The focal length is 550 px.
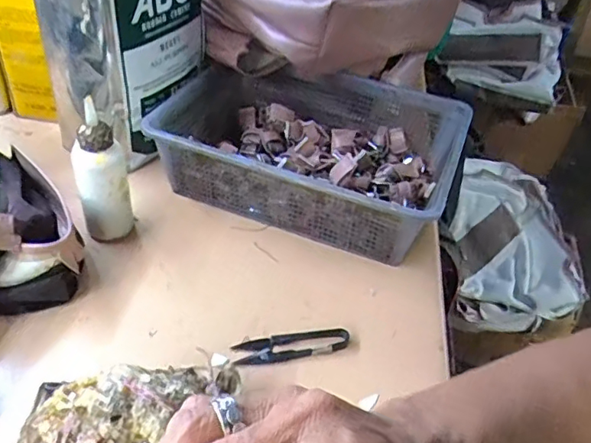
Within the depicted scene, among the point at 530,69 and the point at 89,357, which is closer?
the point at 89,357

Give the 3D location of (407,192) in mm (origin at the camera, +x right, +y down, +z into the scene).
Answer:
(117, -31, 572)

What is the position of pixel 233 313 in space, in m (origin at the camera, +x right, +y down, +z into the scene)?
(-0.055, 0.082, 0.486)

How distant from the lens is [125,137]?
0.593 m

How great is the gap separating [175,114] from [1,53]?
0.227 metres

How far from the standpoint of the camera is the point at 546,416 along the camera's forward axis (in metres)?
0.251

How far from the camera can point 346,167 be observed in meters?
0.541

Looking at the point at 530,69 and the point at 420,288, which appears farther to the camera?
the point at 530,69

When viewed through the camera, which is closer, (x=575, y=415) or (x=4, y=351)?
(x=575, y=415)

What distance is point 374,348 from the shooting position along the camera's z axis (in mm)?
473

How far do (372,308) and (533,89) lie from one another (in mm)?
1432

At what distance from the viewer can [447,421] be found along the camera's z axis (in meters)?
0.231

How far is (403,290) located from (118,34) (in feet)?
1.204

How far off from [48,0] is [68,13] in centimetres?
3.1

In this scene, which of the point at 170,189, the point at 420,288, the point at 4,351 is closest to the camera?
the point at 4,351

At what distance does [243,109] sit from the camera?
0.707 metres

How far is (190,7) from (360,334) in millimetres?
393

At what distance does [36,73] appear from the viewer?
65.0 centimetres

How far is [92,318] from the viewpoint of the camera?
467 mm

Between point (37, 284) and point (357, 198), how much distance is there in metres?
0.285

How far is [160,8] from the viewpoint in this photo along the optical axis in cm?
55.1

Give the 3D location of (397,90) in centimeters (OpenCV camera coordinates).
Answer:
(12.0, -15.5, 64.5)

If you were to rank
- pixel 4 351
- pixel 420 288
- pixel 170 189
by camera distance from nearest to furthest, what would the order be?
pixel 4 351
pixel 420 288
pixel 170 189
